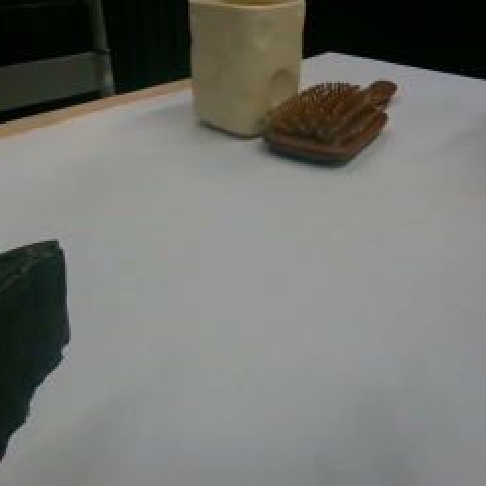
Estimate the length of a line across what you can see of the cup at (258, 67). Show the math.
Real size ≈ 9.6 cm
Opposite edges: (193, 67), (298, 67)
Size in pixels = 298 - 193 = 105 px
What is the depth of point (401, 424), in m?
0.168
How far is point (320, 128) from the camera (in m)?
0.355
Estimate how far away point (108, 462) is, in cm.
15.4
